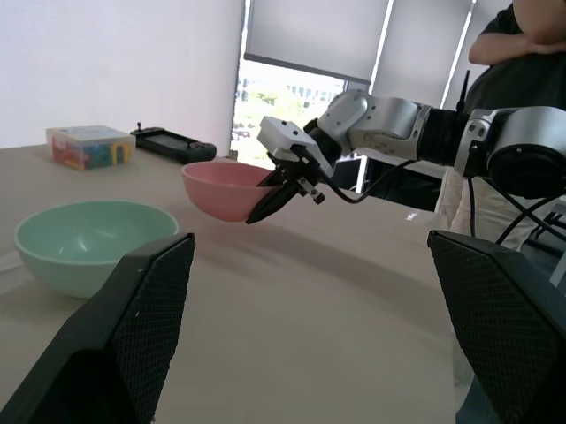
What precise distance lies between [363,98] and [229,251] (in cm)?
23.4

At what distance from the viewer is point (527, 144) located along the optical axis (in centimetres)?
29.9

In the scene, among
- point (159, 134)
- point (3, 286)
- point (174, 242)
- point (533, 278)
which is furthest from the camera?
point (159, 134)

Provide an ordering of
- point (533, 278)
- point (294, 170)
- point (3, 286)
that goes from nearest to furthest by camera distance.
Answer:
point (533, 278)
point (3, 286)
point (294, 170)

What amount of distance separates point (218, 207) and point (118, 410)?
37.4 centimetres

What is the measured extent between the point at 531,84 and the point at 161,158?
3.119 feet

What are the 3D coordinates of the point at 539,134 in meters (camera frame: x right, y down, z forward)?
(0.220, -0.070, 0.298)

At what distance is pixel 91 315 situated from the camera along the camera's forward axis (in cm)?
6.1

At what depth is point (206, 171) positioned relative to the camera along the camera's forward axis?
1.648ft

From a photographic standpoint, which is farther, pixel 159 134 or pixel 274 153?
pixel 159 134

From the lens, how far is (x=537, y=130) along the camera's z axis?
0.301 metres

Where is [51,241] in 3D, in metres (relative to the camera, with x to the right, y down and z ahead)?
(-0.228, 0.025, 0.337)

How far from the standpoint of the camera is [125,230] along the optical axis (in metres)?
0.380

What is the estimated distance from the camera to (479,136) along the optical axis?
0.336m

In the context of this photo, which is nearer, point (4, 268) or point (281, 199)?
point (4, 268)

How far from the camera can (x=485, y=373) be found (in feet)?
0.247

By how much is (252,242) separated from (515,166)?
11.37 inches

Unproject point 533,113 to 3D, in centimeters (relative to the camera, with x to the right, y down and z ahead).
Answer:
(22.3, -9.2, 31.0)

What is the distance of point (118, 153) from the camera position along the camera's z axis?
26.16 inches

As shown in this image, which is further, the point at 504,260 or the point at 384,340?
the point at 384,340

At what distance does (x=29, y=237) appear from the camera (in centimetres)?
31.1

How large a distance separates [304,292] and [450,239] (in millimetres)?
276

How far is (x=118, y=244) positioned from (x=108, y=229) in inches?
0.93
